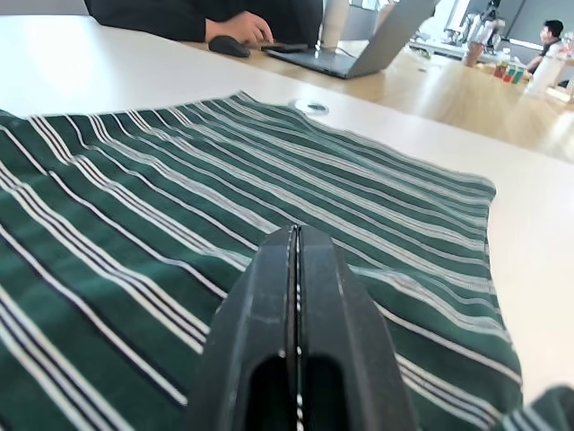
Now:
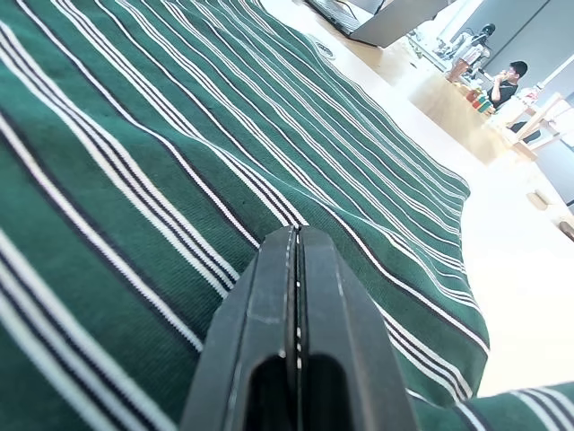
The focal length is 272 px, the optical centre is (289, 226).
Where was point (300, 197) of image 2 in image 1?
hidden
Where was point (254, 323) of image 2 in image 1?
on the gripper
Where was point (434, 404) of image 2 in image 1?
out of view
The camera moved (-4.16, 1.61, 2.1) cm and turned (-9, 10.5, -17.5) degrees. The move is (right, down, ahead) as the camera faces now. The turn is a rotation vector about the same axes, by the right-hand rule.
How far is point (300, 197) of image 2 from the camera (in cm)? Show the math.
Same point in image 1: hidden, so can't triangulate
Estimated depth ≈ 12.0 cm
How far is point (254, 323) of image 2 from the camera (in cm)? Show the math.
Same point in image 1: it moves with the camera, so can't triangulate
Estimated depth ≈ 6.1 cm
